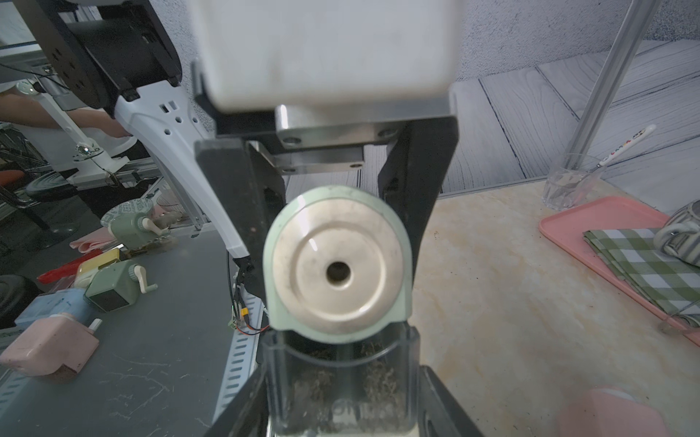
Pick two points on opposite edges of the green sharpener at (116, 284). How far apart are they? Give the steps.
Real span ≈ 8.4 cm
Edges: (105, 267), (130, 305)
Span in the image = sqrt((130 - 105)^2 + (305 - 267)^2) = 45 px
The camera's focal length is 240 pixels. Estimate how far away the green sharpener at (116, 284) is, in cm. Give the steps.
Depth = focal length * real span / span in the image = 240 * 8.4 / 45 = 44.8 cm
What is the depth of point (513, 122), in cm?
59.0
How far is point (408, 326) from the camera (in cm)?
8.9
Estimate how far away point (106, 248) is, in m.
0.59
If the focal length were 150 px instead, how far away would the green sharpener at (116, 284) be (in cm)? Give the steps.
Depth = focal length * real span / span in the image = 150 * 8.4 / 45 = 28.0 cm
